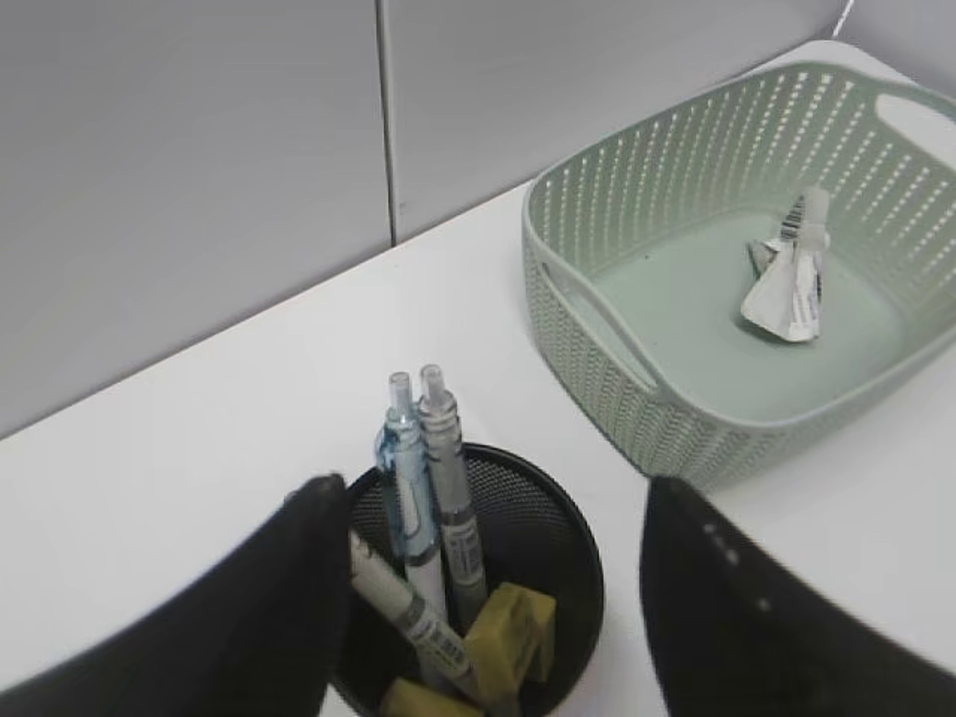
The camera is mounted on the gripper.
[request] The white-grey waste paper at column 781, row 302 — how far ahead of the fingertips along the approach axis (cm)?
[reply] 24.7 cm.
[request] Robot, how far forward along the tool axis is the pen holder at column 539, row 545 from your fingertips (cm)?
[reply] 8.8 cm.
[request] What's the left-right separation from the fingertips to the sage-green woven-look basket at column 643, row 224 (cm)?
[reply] 8.3 cm right.
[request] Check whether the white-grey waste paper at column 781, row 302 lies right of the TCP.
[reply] Yes.
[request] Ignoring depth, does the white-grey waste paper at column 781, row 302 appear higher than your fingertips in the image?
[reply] Yes.
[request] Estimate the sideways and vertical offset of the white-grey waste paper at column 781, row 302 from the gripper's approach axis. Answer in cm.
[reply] 14.5 cm right, 4.1 cm down.
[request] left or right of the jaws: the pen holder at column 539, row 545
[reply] Right.
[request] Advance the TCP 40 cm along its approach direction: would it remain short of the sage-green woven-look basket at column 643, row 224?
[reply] No.
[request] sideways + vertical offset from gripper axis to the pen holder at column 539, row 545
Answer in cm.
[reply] 1.6 cm right, 6.6 cm down.
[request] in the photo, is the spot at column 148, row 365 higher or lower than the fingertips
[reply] Higher.
